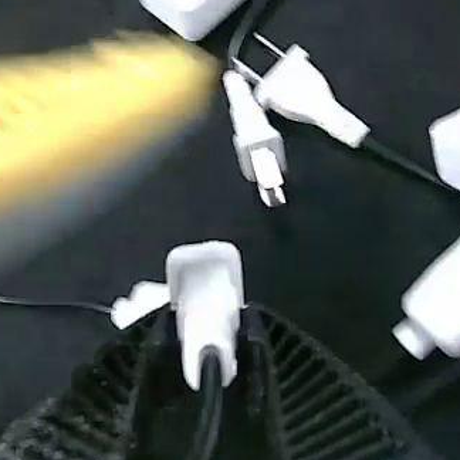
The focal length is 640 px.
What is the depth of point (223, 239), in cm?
22.7
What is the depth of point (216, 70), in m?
0.244
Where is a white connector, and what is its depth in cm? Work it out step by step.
Location: (257, 139)
Opposite edges: (233, 143), (277, 131)
Size in pixels = √((277 − 233)² + (143 − 131)²) = 46 px
Real size ≈ 1.5 cm
Depth = focal length × real size ÷ size in pixels = 640 × 1.5 ÷ 46 = 20.9 cm
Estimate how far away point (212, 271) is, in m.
0.135
